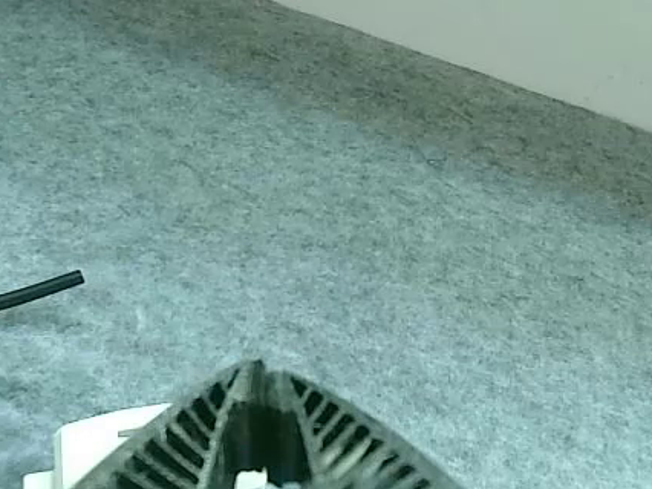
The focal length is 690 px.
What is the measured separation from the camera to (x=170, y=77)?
1.157ft

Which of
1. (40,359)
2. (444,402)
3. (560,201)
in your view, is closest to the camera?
(40,359)

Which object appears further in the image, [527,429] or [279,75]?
[279,75]

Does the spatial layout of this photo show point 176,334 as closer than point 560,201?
Yes

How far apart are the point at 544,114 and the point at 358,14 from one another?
132 millimetres

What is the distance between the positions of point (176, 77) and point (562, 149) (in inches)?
8.88

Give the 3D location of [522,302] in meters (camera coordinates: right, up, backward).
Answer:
(0.089, -0.026, -0.311)

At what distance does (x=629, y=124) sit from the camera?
452mm

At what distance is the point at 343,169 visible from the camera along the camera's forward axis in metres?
0.341

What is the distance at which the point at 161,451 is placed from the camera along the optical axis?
0.099 meters

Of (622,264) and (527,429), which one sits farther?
(622,264)

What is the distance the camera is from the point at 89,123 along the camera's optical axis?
0.311 metres

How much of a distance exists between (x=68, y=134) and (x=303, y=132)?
0.113 m

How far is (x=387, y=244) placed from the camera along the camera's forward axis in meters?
0.312

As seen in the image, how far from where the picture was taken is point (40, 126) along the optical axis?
0.300 metres

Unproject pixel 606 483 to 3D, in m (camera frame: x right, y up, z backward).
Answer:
(0.104, -0.088, -0.255)

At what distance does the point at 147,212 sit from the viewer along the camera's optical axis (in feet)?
0.924

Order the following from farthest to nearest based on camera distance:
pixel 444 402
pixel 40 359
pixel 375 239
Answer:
1. pixel 375 239
2. pixel 444 402
3. pixel 40 359

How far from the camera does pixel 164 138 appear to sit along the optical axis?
318 mm

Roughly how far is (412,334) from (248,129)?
134mm

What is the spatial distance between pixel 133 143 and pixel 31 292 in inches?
4.00

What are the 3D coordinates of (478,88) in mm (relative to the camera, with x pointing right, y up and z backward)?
(96, 98, -434)
